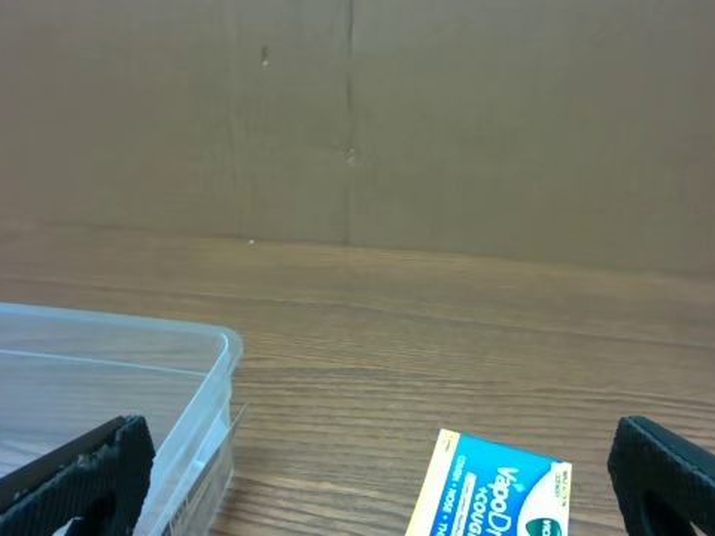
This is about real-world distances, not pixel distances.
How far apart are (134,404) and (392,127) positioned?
0.40 metres

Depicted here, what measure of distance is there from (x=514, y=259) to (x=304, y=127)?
31.1 centimetres

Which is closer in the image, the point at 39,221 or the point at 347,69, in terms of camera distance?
the point at 347,69

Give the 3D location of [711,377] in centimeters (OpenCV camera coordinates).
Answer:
(30.7, 9.5, 40.6)

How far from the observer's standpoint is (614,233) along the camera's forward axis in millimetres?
579

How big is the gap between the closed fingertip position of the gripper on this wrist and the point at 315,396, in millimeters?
297

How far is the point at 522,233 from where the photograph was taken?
597mm

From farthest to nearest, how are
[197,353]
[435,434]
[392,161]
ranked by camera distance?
[392,161]
[435,434]
[197,353]

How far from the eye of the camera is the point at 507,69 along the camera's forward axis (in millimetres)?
520

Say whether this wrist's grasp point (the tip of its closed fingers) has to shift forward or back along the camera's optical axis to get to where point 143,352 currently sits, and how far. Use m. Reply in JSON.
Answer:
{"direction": "forward", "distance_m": 0.215}

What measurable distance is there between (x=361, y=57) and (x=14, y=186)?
51.2 cm

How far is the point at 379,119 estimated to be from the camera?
0.56 meters

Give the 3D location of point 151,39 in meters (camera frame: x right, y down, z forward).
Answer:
(-0.238, -0.265, 0.562)

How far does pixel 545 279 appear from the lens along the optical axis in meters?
0.57

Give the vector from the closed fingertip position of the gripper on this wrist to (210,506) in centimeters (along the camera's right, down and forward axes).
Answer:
(-8.3, 9.6, 17.0)

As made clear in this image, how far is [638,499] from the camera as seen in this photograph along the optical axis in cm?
8.3

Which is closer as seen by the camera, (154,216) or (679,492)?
(679,492)

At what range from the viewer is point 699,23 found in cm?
47.3

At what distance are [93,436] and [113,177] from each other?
64.6cm

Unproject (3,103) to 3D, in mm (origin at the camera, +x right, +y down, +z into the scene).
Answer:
(-450, -210, 625)

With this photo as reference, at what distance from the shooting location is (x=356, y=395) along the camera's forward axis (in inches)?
15.14

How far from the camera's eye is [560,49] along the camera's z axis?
0.50m

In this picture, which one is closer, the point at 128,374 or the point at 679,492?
the point at 679,492

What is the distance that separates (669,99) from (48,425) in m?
0.65

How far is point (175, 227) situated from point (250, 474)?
439 millimetres

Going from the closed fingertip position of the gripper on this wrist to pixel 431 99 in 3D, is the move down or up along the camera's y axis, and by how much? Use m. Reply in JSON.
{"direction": "up", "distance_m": 0.227}

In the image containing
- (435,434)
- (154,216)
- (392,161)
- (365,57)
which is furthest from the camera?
(154,216)
